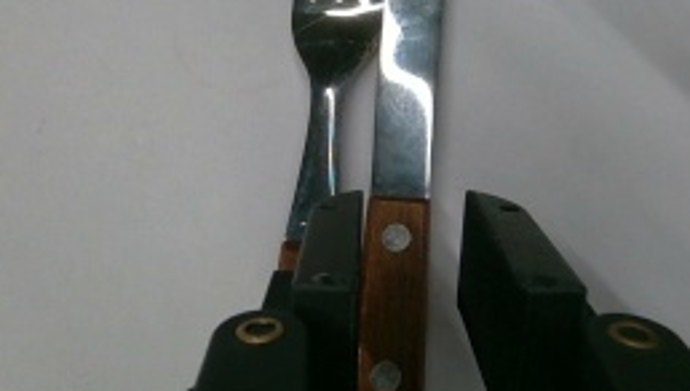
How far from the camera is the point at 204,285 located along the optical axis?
0.13 meters

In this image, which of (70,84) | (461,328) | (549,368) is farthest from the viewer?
(70,84)

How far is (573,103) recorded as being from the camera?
133 mm

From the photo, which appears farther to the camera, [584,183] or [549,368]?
[584,183]

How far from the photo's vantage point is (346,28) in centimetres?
14.5

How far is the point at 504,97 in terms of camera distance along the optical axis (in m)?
0.14

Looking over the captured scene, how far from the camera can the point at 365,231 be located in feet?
0.35

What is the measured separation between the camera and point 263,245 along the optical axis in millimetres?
130

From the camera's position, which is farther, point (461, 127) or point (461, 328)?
point (461, 127)

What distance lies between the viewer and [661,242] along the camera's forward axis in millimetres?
122

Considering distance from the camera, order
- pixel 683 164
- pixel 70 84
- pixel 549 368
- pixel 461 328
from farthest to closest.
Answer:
pixel 70 84
pixel 683 164
pixel 461 328
pixel 549 368

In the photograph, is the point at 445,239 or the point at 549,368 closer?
the point at 549,368

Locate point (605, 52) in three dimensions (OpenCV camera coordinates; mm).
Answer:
(62, -34, 136)

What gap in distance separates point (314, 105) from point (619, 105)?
7.1cm

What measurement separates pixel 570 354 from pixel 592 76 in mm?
85

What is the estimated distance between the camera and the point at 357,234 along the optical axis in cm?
8.4

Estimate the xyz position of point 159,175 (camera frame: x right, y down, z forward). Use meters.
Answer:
(-0.044, -0.005, 0.138)

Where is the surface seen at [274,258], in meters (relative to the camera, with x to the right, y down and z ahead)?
(-0.016, 0.014, 0.129)

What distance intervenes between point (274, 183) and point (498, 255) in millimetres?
67

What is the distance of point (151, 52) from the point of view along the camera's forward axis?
0.15 meters

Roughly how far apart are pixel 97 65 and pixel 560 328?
12.9 cm

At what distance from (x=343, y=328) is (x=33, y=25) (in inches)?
5.28
